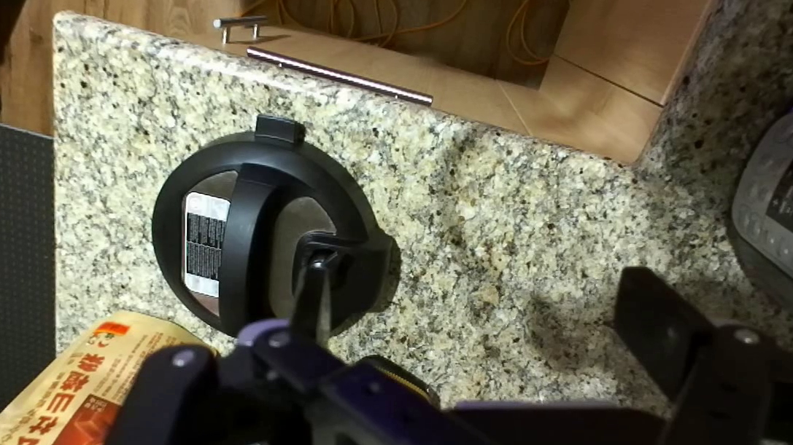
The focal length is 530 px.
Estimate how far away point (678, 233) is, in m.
0.503
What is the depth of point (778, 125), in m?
0.404
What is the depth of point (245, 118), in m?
0.508
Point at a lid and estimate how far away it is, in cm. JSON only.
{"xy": [253, 230], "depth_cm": 45.6}
